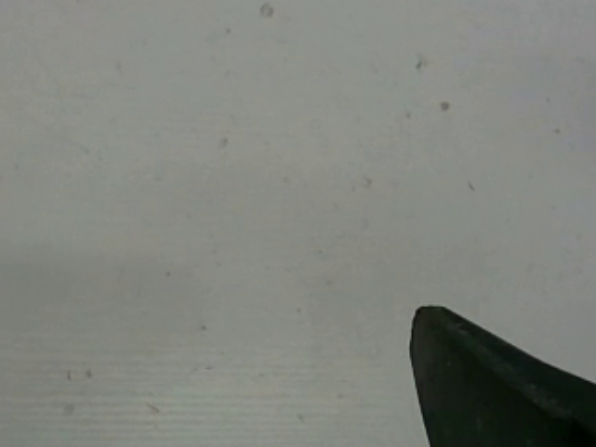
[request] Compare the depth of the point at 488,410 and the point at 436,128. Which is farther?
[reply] point at 436,128
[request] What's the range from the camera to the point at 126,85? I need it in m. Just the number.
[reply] 0.341
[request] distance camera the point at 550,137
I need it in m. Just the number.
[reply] 0.423
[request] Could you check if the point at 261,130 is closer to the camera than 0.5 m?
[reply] Yes.
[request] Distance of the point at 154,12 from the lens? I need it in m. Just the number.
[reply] 0.361
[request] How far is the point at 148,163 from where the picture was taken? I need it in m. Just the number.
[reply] 0.331
